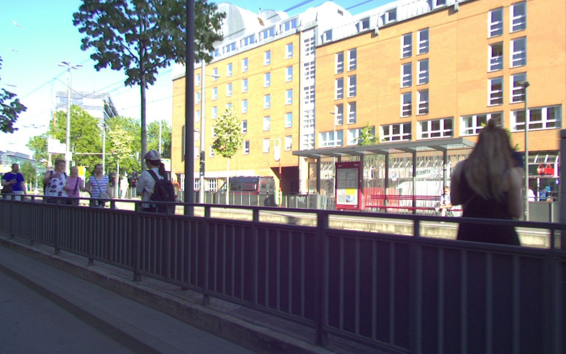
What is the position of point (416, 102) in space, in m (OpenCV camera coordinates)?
(12.40, -6.68, 35.39)

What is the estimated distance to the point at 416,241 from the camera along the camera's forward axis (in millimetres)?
10565

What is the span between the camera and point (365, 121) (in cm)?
3908

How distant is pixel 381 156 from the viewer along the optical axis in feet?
52.5

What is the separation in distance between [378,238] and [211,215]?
949 centimetres

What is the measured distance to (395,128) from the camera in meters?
40.4

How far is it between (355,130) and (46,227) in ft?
117

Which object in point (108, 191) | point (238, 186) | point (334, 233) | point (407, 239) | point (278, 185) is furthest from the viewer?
point (238, 186)

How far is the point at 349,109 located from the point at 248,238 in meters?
31.8

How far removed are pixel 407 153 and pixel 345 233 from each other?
4.86 m

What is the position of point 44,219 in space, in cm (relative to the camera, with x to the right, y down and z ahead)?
(-428, 74, 705)

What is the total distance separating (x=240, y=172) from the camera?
172ft

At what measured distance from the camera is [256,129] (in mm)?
50534

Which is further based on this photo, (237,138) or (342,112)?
(342,112)

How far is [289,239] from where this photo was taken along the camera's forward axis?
442 inches

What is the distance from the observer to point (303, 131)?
4505cm

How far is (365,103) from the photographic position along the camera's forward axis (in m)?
39.2

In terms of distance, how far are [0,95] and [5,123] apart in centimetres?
103

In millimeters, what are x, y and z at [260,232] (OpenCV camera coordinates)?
(-721, 1786, 12797)

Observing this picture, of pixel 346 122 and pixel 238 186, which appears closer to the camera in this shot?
pixel 238 186

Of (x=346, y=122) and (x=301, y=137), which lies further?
(x=301, y=137)

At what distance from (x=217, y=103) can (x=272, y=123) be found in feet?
39.2

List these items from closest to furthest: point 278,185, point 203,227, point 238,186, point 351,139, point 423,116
point 203,227
point 278,185
point 238,186
point 423,116
point 351,139
